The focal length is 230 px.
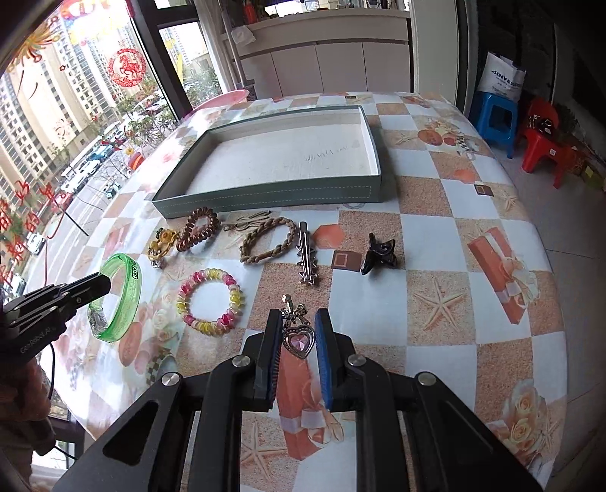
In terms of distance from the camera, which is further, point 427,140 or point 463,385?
point 427,140

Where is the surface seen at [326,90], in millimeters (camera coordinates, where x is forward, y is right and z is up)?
(1250, 199, 1121)

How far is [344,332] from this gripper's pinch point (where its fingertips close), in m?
0.057

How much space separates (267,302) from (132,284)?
0.113 meters

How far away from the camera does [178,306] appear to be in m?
0.206

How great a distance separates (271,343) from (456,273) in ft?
0.578

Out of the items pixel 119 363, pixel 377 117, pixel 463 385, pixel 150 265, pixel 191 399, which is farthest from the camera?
pixel 377 117

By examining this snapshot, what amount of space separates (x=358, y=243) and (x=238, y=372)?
6.72 inches

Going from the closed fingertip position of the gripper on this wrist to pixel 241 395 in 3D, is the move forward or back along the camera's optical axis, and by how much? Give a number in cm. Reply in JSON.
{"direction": "back", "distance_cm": 6.6}

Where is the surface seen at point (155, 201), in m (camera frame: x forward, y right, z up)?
(0.266, -0.190, 0.077)

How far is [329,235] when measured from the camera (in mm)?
223

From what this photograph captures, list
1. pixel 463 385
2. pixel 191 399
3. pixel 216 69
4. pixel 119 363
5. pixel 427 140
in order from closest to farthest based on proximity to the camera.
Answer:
pixel 191 399 → pixel 463 385 → pixel 119 363 → pixel 427 140 → pixel 216 69

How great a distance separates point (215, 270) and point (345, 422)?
0.178 meters

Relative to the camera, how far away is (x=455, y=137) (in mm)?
278

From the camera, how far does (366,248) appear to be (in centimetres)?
20.7

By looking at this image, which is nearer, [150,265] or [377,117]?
[150,265]

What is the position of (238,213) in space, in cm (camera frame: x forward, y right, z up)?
(26.7, -6.9, 5.3)

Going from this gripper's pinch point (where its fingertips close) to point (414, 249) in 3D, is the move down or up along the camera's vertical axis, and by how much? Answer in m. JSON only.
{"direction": "up", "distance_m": 0.045}

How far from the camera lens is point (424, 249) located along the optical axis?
0.193 meters

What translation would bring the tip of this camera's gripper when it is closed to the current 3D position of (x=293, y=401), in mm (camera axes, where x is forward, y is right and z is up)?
(17, -3, -67)

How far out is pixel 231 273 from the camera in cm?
22.1

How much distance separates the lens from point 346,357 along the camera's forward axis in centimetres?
8.1

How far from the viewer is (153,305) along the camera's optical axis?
0.217 meters

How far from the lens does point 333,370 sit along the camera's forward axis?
7.2cm

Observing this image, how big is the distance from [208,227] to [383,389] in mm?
245

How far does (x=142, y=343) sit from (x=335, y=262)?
0.702 ft

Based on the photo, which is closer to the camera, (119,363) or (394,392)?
(394,392)
